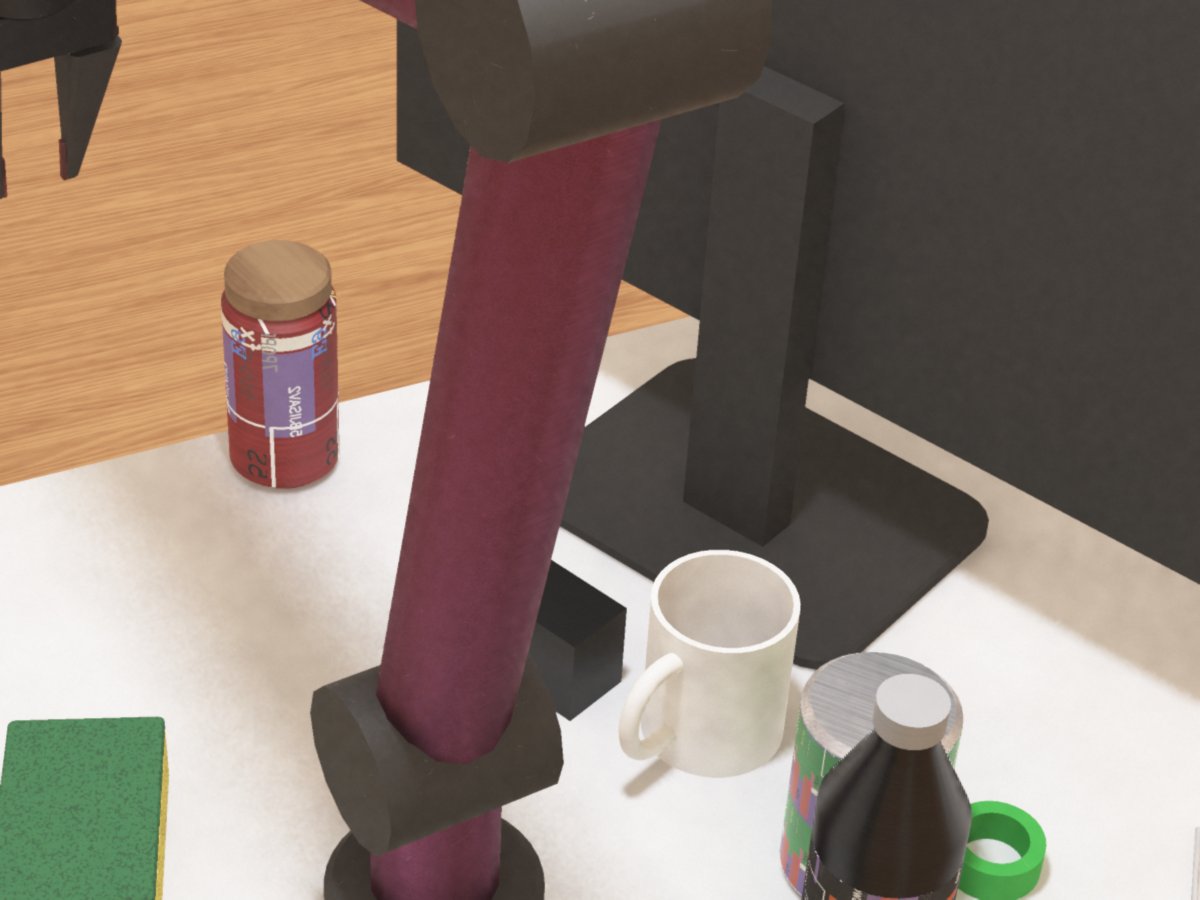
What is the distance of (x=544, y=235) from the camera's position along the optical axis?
835 mm

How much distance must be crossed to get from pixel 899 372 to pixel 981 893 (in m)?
0.26

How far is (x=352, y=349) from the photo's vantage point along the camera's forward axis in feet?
8.42

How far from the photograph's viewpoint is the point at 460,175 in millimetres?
1459

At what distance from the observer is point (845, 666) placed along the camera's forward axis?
1.19 metres

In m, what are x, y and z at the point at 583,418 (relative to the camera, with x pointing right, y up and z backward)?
(-0.006, 0.011, -0.935)

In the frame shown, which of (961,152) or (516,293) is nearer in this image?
(516,293)

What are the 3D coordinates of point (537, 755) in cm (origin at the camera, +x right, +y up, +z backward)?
(-2.7, -13.0, -110.5)

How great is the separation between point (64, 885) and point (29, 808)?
0.166 feet

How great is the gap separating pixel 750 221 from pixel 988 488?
0.869ft

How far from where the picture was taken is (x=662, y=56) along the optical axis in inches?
30.45

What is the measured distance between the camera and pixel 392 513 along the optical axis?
4.667 ft

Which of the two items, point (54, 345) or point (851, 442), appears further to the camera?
point (54, 345)

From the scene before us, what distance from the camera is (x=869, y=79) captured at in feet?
4.03

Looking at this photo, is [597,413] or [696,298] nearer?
[696,298]

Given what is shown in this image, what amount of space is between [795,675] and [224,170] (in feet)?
5.23

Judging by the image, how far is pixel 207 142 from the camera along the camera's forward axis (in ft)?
9.30
